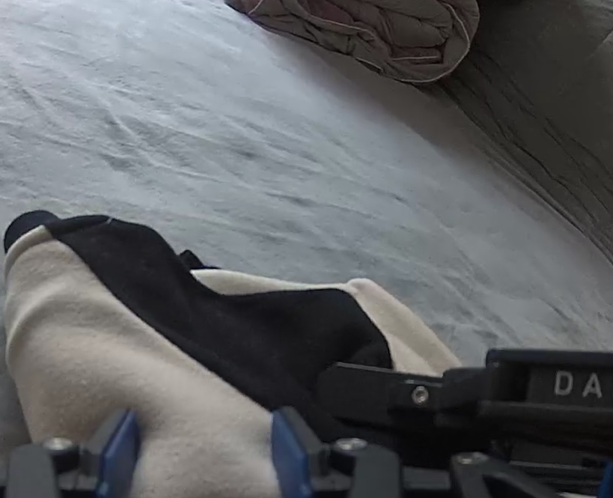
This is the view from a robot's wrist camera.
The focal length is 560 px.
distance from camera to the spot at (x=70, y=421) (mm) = 148
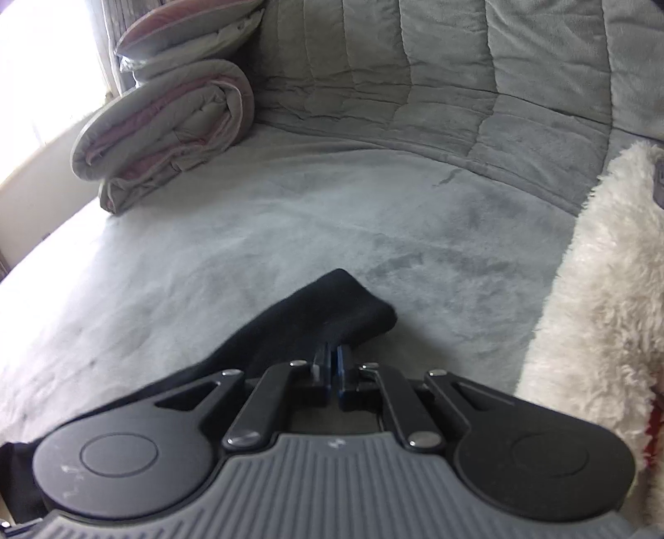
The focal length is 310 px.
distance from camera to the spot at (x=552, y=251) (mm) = 194
